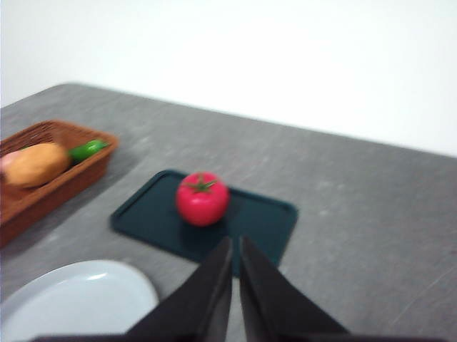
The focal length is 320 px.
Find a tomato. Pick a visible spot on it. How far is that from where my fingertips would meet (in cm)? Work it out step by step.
Where the fingertips would meet: at (236, 247), depth ~ 12.3 cm
Tomato: at (202, 194), depth ~ 45.9 cm
Forward = object depth - fingertip depth = 45.9 - 12.3 = 33.6 cm
Right of the fingertips ~ -4.6 cm
Down from the fingertips ~ 0.5 cm
Distance = sqrt(forward**2 + right**2 + down**2) = sqrt(33.6**2 + (-4.6)**2 + 0.5**2) = 33.9 cm
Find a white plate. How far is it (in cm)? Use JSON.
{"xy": [96, 296], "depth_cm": 39.3}
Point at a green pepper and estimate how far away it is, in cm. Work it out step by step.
Location: (81, 152)
Edges: (71, 157), (103, 142)
Apparent span = sqrt((103 - 71)**2 + (157 - 142)**2) = 35 px
Real span ~ 6.5 cm
Depth = focal length * real span / apparent span = 320 * 6.5 / 35 = 59.4 cm
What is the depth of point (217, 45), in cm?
74.3
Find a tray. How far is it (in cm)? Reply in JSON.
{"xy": [148, 217], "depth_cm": 50.5}
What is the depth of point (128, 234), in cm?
47.3
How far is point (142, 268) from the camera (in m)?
0.431
